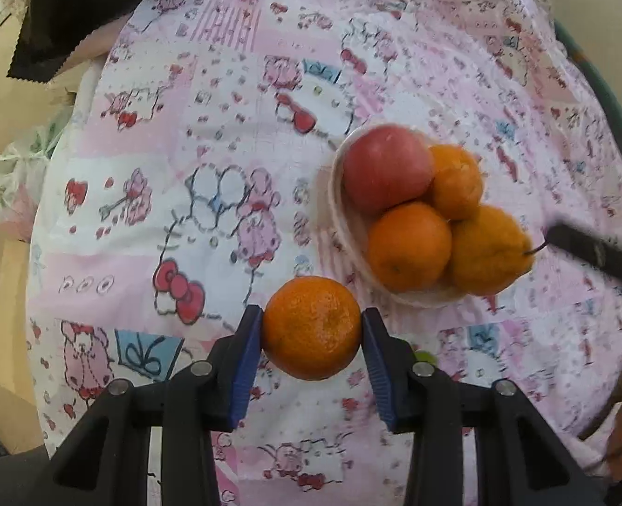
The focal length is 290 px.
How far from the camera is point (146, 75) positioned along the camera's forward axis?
0.739 feet

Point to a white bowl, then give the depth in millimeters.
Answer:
(346, 241), 232 millimeters

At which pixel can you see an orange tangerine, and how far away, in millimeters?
[311,328], 106 millimeters

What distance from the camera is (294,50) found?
0.303m

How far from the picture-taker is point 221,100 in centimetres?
24.5

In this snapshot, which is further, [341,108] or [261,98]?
[341,108]

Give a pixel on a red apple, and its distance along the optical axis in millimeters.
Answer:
[386, 169], 208 millimeters

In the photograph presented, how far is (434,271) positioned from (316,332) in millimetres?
142

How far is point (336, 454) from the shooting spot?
0.653 feet

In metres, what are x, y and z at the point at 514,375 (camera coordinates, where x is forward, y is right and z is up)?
(0.268, 0.253, -0.156)

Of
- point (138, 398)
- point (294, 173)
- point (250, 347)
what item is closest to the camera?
point (138, 398)

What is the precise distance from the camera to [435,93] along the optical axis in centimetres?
35.9

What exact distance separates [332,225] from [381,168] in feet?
0.235

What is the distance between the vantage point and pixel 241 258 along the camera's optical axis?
22.2cm

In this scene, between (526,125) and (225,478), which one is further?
(526,125)

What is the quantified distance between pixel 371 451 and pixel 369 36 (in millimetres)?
539

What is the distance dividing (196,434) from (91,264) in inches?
7.69

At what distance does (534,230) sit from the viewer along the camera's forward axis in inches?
13.29

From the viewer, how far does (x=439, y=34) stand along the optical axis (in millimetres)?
415

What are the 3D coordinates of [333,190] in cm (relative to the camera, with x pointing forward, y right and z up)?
(24.1, 2.0, 5.3)

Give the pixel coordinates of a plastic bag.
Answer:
(16,181)
